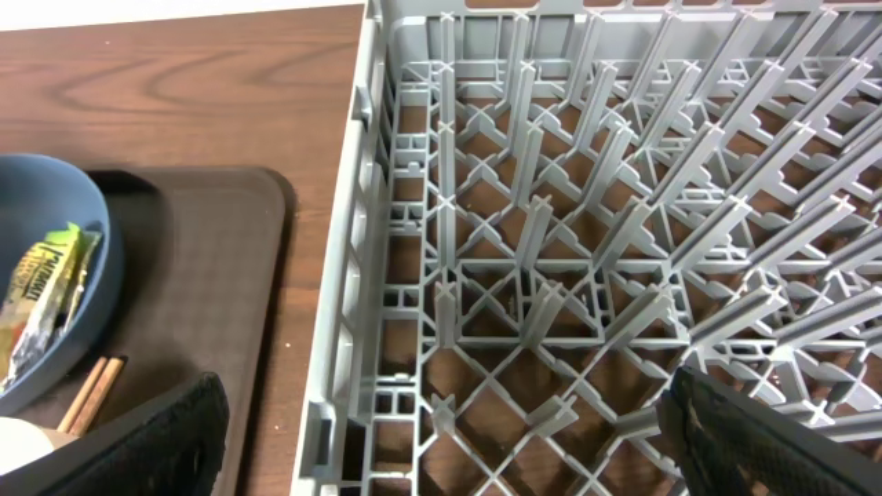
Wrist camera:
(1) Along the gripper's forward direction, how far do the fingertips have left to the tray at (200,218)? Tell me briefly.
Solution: Around 25.2 centimetres forward.
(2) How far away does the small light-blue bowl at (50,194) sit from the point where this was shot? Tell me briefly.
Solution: 33.6 centimetres or so.
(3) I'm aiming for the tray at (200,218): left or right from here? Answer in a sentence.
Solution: I'm going with left.
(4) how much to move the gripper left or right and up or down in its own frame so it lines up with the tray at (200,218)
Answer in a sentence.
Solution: It's 18.6 centimetres left and 5.3 centimetres down in the gripper's frame.
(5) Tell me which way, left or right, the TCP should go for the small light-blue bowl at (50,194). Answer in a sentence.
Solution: Pretty sure it's left.
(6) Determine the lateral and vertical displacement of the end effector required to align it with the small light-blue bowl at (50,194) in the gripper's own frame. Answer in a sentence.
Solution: Shift 29.5 centimetres left and 3.3 centimetres down.
